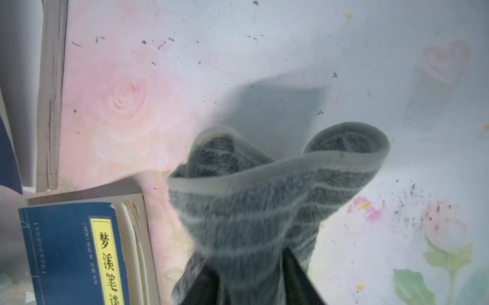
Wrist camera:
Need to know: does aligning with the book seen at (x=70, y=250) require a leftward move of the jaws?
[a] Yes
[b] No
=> [a]
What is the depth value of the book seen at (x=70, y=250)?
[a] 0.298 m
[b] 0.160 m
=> [b]
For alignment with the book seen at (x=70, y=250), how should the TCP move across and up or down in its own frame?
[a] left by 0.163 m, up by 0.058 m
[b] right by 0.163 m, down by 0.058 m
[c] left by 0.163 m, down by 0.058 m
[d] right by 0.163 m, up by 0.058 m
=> [c]
